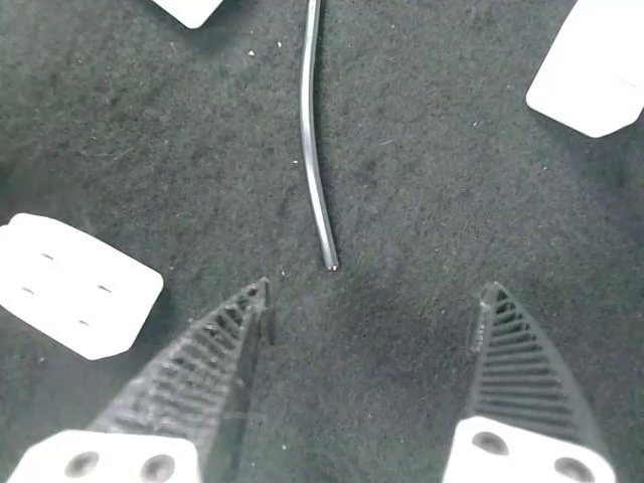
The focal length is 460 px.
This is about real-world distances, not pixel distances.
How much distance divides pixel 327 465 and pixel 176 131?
12.4 centimetres

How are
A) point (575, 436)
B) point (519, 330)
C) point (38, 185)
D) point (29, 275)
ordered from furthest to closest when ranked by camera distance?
point (38, 185), point (29, 275), point (519, 330), point (575, 436)

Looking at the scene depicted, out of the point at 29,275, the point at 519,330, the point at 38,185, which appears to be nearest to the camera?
the point at 519,330

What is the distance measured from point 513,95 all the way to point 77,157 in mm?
153

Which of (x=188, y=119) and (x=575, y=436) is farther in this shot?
(x=188, y=119)

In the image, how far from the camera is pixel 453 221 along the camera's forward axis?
0.15m

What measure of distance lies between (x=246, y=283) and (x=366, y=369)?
0.05 m

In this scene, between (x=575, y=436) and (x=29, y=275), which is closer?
(x=575, y=436)

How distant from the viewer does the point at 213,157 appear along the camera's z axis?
0.524 ft

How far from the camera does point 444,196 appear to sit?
15.4cm

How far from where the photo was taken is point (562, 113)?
0.500 feet

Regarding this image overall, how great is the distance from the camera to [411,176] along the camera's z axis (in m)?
0.15

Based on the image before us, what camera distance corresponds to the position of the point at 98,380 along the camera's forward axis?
155 millimetres

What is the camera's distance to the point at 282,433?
5.92 inches

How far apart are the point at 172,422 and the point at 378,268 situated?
0.290 feet

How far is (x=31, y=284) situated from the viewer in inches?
5.60

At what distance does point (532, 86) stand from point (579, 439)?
0.12 m

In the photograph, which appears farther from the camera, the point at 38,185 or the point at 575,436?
the point at 38,185

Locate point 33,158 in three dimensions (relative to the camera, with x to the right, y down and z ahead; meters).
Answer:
(-0.101, -0.027, 0.163)

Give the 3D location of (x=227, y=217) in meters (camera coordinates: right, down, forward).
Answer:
(-0.030, -0.006, 0.158)

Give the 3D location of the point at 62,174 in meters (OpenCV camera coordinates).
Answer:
(-0.089, -0.021, 0.162)

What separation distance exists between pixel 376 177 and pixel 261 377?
78 mm

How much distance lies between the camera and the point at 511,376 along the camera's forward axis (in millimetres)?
93
